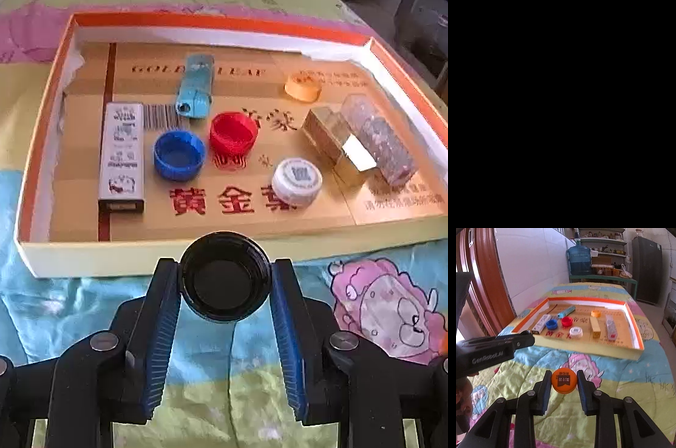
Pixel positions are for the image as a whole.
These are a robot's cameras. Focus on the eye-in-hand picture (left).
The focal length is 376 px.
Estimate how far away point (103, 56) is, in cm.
29.1
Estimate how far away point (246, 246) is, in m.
0.121
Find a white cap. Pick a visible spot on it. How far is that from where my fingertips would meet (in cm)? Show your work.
Where the fingertips would meet: at (226, 270), depth ≈ 13.1 cm
White cap: at (297, 180), depth ≈ 21.7 cm
Forward = object depth - fingertip depth = 21.7 - 13.1 = 8.6 cm
Right of the fingertips ≈ 4.1 cm
Down from the fingertips ≈ -3.0 cm
Total distance = √(forward² + right² + down²) = √(8.6² + 4.1² + (-3.0)²) = 10.0 cm
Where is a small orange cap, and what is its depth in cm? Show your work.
Position in the image: (301, 86)
Edge pixels: (286, 80), (320, 93)
Apparent span = √((320 - 286)² + (93 - 80)²) = 36 px
Physical span ≈ 2.9 cm
Depth = focal length · physical span / apparent span = 376 · 2.9 / 36 = 30.3 cm
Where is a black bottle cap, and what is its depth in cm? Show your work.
Position in the image: (226, 285)
Edge pixels: (223, 231), (229, 322)
Apparent span = √((229 - 223)² + (322 - 231)²) = 91 px
Physical span ≈ 3.0 cm
Depth = focal length · physical span / apparent span = 376 · 3.0 / 91 = 12.4 cm
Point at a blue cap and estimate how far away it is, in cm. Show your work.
Position in the image: (179, 154)
Edge pixels: (153, 156), (205, 156)
Apparent span = 205 - 153 = 52 px
Physical span ≈ 3.1 cm
Depth = focal length · physical span / apparent span = 376 · 3.1 / 52 = 22.4 cm
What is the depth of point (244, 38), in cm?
33.1
